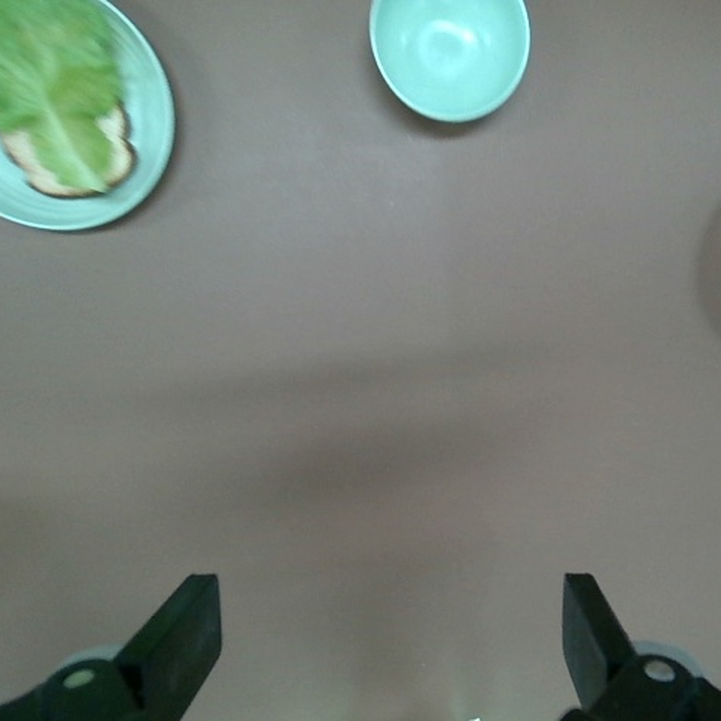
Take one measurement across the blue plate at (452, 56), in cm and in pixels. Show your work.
Actual size ≈ 12.8 cm
Edges: (376, 60), (526, 60)
Size in pixels = 526 − 376 = 150 px
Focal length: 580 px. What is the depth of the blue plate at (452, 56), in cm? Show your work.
Depth = focal length × actual size ÷ size in pixels = 580 × 12.8 ÷ 150 = 49.5 cm
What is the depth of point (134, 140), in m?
0.509
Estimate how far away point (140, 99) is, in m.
0.501
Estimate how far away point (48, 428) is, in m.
0.552
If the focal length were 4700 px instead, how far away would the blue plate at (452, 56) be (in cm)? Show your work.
Depth = focal length × actual size ÷ size in pixels = 4700 × 12.8 ÷ 150 = 401.1 cm
